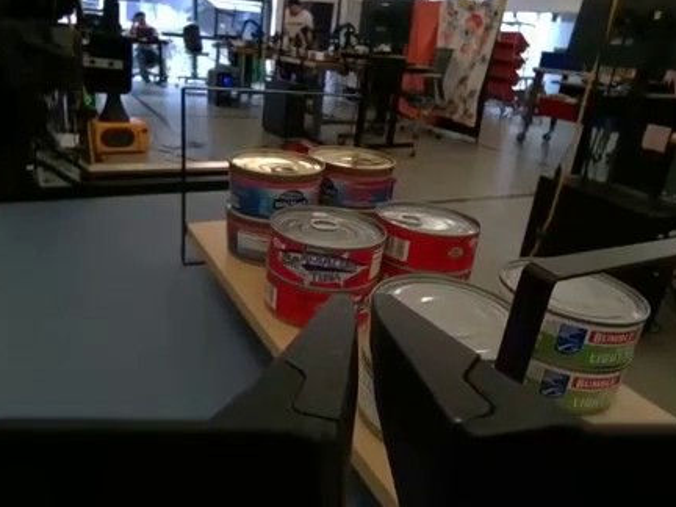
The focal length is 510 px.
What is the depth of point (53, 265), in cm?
49.3
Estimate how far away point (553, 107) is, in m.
4.892
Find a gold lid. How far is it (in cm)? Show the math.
Location: (348, 157)
Edge pixels: (310, 153), (394, 163)
Size in pixels = √((394 − 310)² + (163 − 153)²) = 85 px
Real size ≈ 8.2 cm
Distance = focal length × real size / size in pixels = 510 × 8.2 / 85 = 49.2 cm
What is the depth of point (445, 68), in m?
5.258
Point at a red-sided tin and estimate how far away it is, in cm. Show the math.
Location: (327, 241)
Edge pixels: (270, 242), (381, 253)
Size in pixels = √((381 − 270)² + (253 − 242)²) = 112 px
Real size ≈ 7.6 cm
Distance = focal length × real size / size in pixels = 510 × 7.6 / 112 = 34.6 cm
